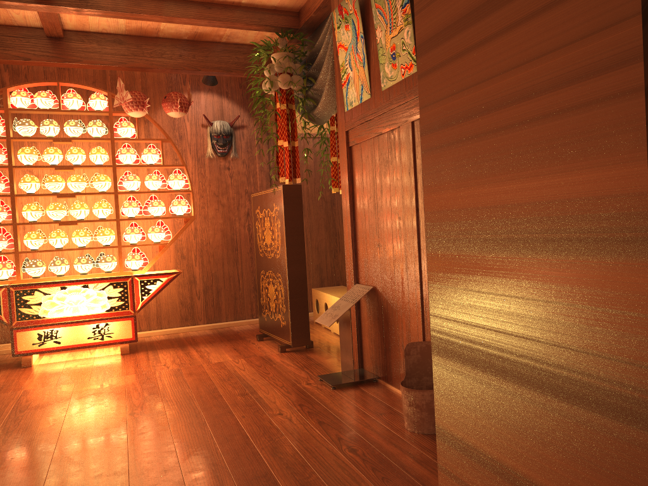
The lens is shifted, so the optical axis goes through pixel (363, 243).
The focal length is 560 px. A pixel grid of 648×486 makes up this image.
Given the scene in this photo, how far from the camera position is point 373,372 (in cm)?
336

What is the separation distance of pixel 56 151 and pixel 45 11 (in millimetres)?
1185

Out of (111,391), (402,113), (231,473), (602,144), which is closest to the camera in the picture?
(602,144)

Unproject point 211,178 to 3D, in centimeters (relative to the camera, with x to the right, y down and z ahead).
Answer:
(-149, -63, 550)

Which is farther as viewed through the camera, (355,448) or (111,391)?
(111,391)

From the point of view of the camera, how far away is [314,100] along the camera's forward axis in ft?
13.5

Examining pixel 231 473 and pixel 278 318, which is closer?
pixel 231 473

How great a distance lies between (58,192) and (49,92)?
818 millimetres

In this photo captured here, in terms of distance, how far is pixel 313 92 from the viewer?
4108 millimetres

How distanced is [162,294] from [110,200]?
0.99 metres

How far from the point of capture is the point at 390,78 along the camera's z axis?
9.33ft

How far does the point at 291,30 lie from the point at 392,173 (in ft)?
5.94

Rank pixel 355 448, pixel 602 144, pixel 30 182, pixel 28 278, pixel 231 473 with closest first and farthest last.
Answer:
pixel 602 144 → pixel 231 473 → pixel 355 448 → pixel 30 182 → pixel 28 278

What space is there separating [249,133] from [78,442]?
3.70m

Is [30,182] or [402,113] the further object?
[30,182]

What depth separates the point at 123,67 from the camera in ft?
14.6

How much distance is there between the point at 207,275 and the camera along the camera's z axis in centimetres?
549

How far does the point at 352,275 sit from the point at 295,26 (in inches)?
77.9

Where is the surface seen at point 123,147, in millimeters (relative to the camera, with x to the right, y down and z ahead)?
(-2023, -810, 4725)

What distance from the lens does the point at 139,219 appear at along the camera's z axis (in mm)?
4664

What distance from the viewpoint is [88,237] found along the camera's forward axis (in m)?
4.52

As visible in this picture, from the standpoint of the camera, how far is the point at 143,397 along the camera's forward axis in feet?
10.5

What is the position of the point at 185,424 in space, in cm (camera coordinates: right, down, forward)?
(-87, 88, 272)
